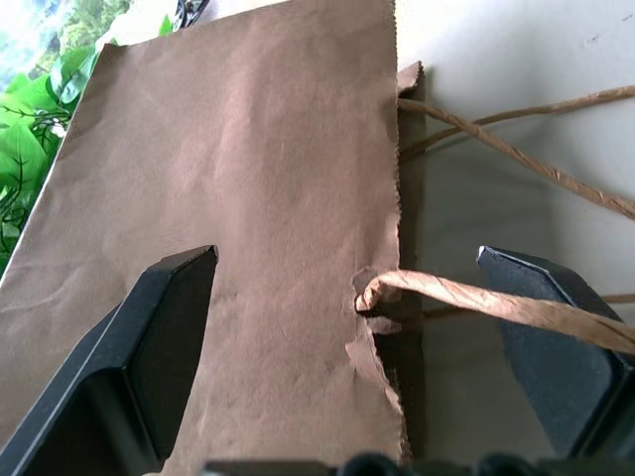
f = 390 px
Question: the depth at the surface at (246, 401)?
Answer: about 11.0 cm

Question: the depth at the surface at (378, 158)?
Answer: about 13.1 cm

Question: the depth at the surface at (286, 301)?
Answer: about 12.0 cm

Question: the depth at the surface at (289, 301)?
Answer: about 11.9 cm

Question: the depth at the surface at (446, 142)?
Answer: about 16.7 cm

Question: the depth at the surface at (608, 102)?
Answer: about 13.4 cm

